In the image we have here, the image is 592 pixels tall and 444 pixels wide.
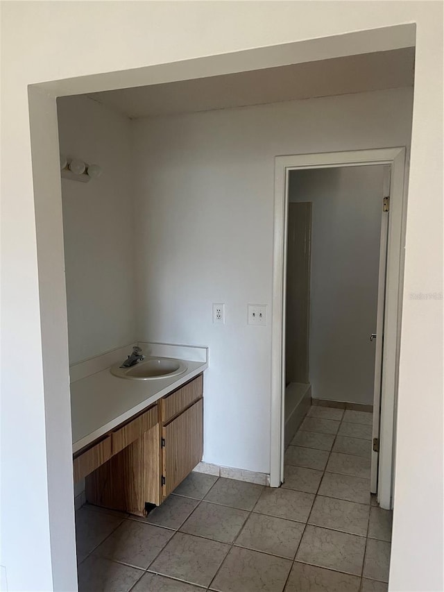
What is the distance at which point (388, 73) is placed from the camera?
214 centimetres

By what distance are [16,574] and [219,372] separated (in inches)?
62.2

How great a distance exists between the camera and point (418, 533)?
108 centimetres

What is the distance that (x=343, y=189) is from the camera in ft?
13.0

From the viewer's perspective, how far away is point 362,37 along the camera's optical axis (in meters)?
1.05

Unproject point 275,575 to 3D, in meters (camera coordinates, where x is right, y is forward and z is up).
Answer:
(0.26, 2.08, -1.34)

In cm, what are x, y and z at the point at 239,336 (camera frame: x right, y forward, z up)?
(12, 283, -27)

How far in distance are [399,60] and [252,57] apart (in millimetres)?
1175

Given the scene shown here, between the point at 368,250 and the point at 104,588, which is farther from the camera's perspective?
the point at 368,250

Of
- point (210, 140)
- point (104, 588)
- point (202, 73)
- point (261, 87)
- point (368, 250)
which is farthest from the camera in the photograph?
point (368, 250)

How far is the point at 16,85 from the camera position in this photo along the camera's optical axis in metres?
1.39

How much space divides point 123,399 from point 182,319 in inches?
34.5

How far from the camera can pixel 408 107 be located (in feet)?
7.65

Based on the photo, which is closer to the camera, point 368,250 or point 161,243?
point 161,243

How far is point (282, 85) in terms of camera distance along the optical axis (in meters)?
2.30

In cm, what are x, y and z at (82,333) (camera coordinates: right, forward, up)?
(-83, 257, -22)

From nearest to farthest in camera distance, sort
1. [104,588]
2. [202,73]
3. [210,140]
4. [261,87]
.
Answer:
1. [202,73]
2. [104,588]
3. [261,87]
4. [210,140]

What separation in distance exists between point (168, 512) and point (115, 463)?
44 centimetres

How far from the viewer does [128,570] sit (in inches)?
82.7

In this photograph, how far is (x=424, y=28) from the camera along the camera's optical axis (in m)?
0.98

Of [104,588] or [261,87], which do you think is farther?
[261,87]

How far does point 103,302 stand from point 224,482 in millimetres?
1449

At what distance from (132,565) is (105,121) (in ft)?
8.20
